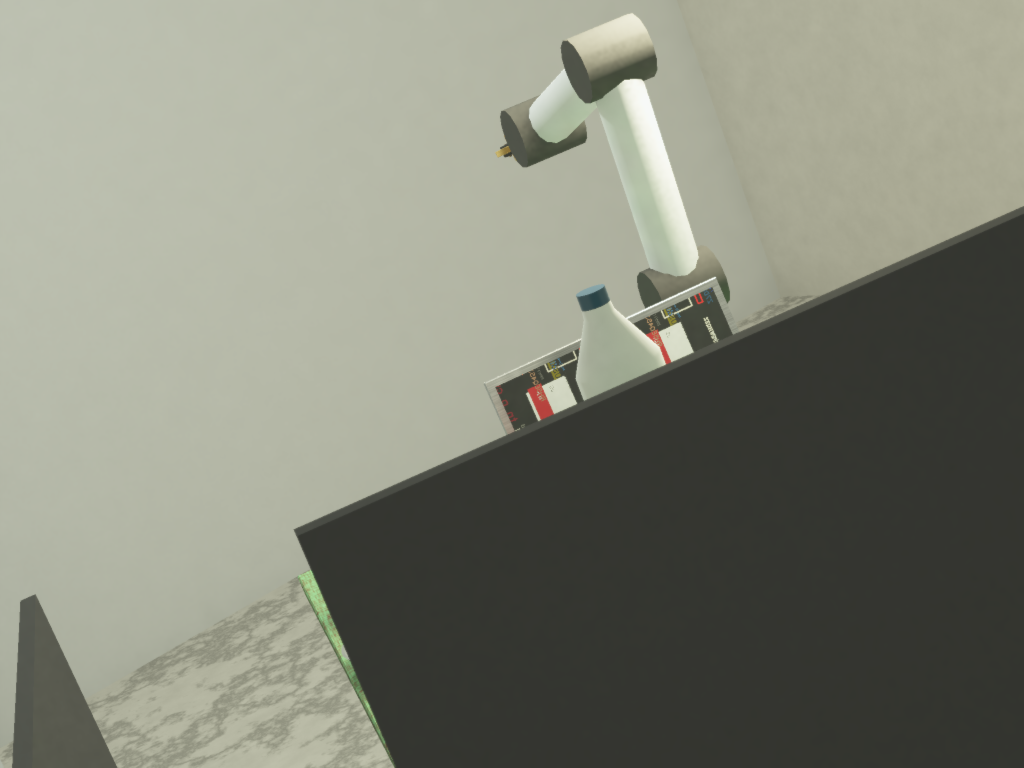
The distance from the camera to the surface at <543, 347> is five hundred thirty-six centimetres.
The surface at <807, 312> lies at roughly one hundred thirty-three centimetres from the camera.
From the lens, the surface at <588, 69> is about two hundred fifteen centimetres away.
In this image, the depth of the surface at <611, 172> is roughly five hundred forty-nine centimetres.
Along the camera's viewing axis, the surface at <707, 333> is two hundred seventeen centimetres out.
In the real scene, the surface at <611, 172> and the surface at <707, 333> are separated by three hundred thirty-seven centimetres, point to point.
